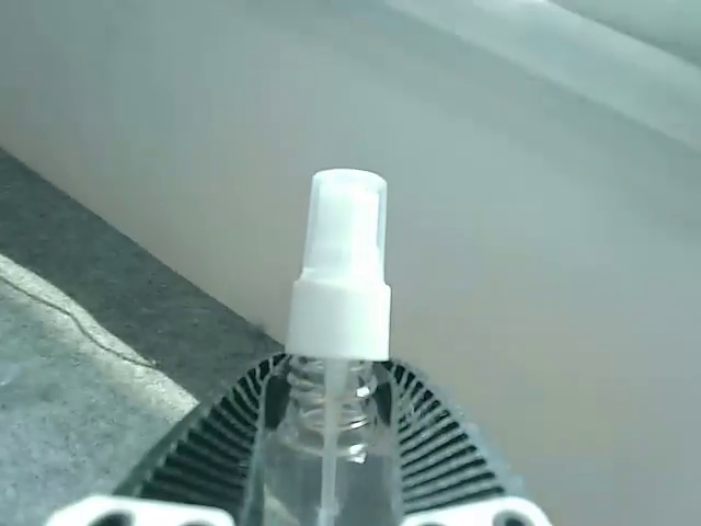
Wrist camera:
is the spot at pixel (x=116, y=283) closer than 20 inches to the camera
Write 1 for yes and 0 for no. 1
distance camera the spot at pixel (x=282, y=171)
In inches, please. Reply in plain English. From the viewpoint of this photo, the spot at pixel (x=282, y=171) is 13.7 inches away.
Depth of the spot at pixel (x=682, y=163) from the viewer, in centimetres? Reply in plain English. The spot at pixel (x=682, y=163) has a depth from the camera of 25.5 centimetres.
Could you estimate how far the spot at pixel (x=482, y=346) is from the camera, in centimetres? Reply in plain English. Measured from the camera, the spot at pixel (x=482, y=346) is 31.5 centimetres away.
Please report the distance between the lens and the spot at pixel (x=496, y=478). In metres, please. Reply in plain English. The spot at pixel (x=496, y=478) is at a depth of 0.082 metres.
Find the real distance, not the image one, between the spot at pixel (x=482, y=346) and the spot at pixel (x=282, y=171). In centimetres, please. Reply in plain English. In the real scene, the spot at pixel (x=482, y=346) and the spot at pixel (x=282, y=171) are separated by 18.1 centimetres, point to point.
